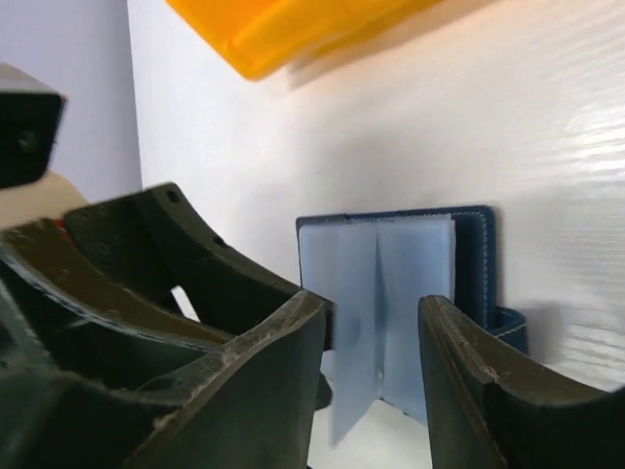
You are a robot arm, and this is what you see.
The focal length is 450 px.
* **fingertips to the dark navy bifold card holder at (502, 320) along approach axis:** 16 mm
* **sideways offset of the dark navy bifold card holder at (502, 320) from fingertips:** Right by 54 mm
